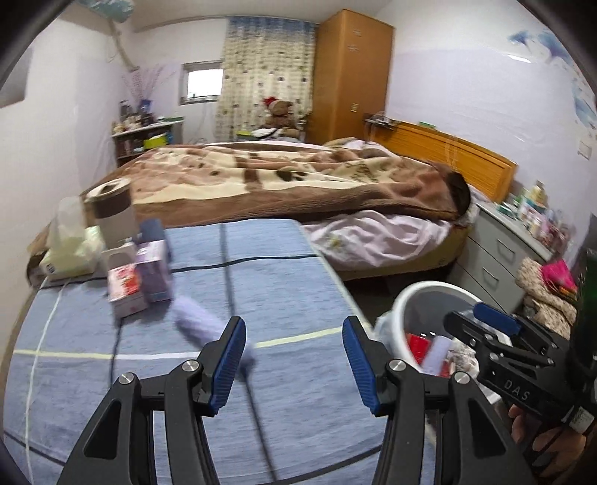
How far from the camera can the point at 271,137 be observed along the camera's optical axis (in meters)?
2.088

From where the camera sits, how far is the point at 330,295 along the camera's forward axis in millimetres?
317

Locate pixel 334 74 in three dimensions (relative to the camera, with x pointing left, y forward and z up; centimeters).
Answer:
(-34.5, 152.3, 166.5)

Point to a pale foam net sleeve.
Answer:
(202, 325)

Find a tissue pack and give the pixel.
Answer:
(71, 254)

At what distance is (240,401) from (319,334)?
122 mm

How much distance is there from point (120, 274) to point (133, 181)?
0.751 m

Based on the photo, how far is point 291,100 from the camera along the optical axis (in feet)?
6.939

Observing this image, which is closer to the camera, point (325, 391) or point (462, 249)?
point (325, 391)

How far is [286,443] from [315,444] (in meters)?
0.026

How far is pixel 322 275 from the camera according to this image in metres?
0.351

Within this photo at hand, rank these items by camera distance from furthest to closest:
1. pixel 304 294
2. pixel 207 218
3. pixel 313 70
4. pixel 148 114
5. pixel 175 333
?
pixel 313 70, pixel 148 114, pixel 207 218, pixel 304 294, pixel 175 333

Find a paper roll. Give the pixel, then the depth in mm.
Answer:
(112, 209), 273 mm

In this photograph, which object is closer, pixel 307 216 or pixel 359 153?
pixel 307 216

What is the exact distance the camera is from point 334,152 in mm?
1064

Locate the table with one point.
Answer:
(261, 284)

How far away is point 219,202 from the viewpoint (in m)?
0.636

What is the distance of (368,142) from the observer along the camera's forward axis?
1634 mm

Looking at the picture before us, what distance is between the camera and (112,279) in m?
0.247

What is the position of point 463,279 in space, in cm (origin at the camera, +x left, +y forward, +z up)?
(-74.6, 81.8, -8.0)

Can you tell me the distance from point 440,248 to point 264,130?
211.4 centimetres
